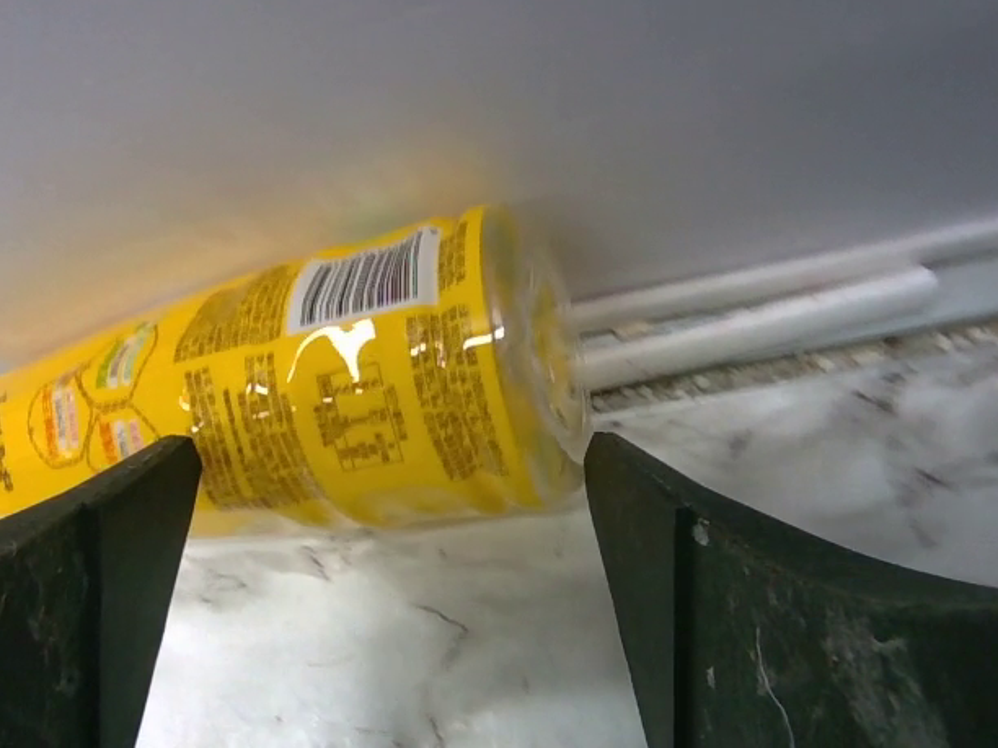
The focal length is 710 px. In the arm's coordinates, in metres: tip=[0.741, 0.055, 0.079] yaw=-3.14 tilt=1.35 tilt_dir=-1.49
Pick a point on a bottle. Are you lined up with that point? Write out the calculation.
Bottle: pixel (362, 374)
Going straight down, the gripper lands at: (390, 448)
Offset right in the picture ≈ 0.005 m (as if seen from straight overhead; perspective puts the point's pixel left of the landing spot)
Offset up in the picture ≈ 0.005 m
Picture right, in the arm's axes = (cos(yaw), sin(yaw)) = (cos(-3.14), sin(-3.14)) = (-1.000, -0.002)
Picture up, in the arm's axes = (-sin(yaw), cos(yaw)) = (0.002, -1.000)
Move = offset right × picture right + offset up × picture up = 0.005 × (-1.000, -0.002) + 0.005 × (0.002, -1.000) = (-0.005, -0.005) m
New position = tip + move = (0.741, 0.055) + (-0.005, -0.005) = (0.736, 0.050) m
Distance to move = √((-0.005)² + (-0.005)²) = 0.007 m
Lined up (within 0.02 m)? 0.007 < 0.02, so yes
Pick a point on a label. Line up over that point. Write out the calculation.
Label: pixel (375, 282)
Going straight down, the gripper lands at: (390, 448)
Offset right in the picture ≈ 0.008 m (as if seen from straight overhead; perspective puts the point's pixel left of the landing spot)
Offset up in the picture ≈ 0.022 m
Picture right, in the arm's axes = (cos(yaw), sin(yaw)) = (cos(-3.14), sin(-3.14)) = (-1.000, -0.002)
Picture up, in the arm's axes = (-sin(yaw), cos(yaw)) = (0.002, -1.000)
Move = offset right × picture right + offset up × picture up = 0.008 × (-1.000, -0.002) + 0.022 × (0.002, -1.000) = (-0.008, -0.022) m
New position = tip + move = (0.741, 0.055) + (-0.008, -0.022) = (0.733, 0.033) m
Distance to move = √((-0.008)² + (-0.022)²) = 0.023 m
Lined up to begin with (within 0.02 m)? 0.023 ≥ 0.02, so no
